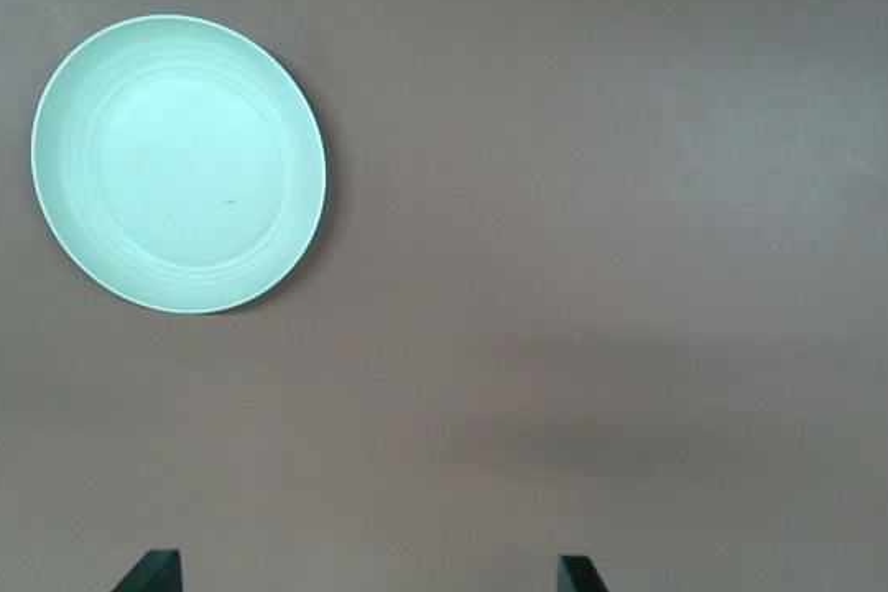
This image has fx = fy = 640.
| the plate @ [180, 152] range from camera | 51.0 centimeters |
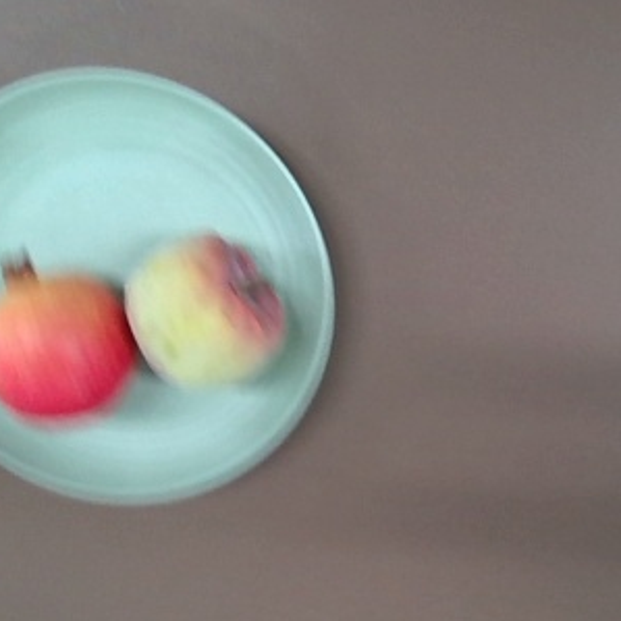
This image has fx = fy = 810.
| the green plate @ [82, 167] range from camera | 42.3 centimeters |
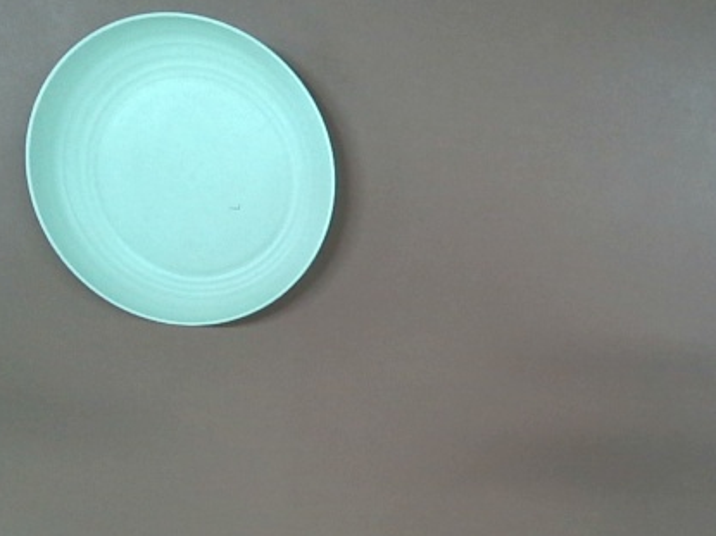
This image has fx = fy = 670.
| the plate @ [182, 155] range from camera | 51.0 centimeters |
